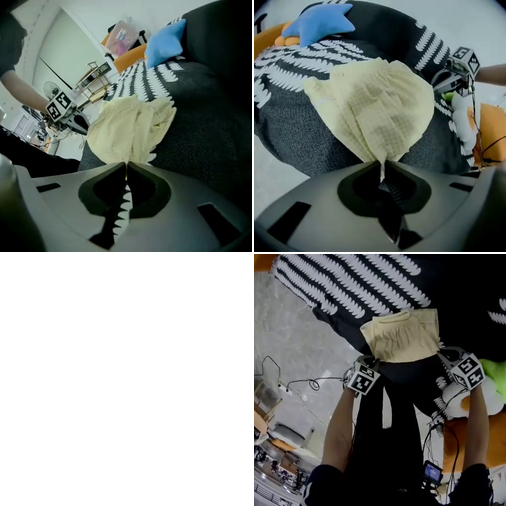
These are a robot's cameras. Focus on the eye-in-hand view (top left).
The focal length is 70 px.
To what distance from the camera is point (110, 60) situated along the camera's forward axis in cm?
124.4

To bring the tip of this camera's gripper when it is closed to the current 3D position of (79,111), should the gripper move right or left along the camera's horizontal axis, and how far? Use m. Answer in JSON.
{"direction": "left", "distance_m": 0.195}

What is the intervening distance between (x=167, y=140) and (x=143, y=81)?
288mm

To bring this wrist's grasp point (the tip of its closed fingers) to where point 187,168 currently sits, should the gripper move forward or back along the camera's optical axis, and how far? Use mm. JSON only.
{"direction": "back", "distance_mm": 21}

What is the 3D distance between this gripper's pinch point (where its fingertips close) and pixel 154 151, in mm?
63

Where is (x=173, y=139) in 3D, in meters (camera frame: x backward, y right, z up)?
(-0.125, 0.088, -0.025)

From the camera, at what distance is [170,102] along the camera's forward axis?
16.8cm

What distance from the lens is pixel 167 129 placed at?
5.29 inches

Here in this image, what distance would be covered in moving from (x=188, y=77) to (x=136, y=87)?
0.668 feet

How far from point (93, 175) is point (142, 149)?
0.097 metres

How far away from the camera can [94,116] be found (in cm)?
136.4

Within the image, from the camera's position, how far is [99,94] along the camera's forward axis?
1.637m

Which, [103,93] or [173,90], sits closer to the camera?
[173,90]

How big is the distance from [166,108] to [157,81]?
0.563 ft

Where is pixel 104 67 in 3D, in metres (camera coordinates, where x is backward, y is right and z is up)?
(-1.415, -0.491, 1.333)

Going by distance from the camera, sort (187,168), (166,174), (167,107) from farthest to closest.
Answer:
(167,107) > (187,168) > (166,174)

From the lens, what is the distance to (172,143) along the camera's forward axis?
4.80 inches

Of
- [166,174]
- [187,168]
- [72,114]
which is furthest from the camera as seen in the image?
[72,114]

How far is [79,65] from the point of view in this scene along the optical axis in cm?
142.1

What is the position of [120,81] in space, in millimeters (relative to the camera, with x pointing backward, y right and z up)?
(-430, -33, 278)

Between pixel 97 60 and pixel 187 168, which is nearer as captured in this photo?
pixel 187 168

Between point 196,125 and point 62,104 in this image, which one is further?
point 62,104

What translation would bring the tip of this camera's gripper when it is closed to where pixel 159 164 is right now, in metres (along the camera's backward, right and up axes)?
(-0.005, 0.063, -0.012)

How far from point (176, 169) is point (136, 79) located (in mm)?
395

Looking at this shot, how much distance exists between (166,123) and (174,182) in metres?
0.114

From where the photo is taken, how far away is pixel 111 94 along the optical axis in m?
0.427

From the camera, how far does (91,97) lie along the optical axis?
68.78 inches
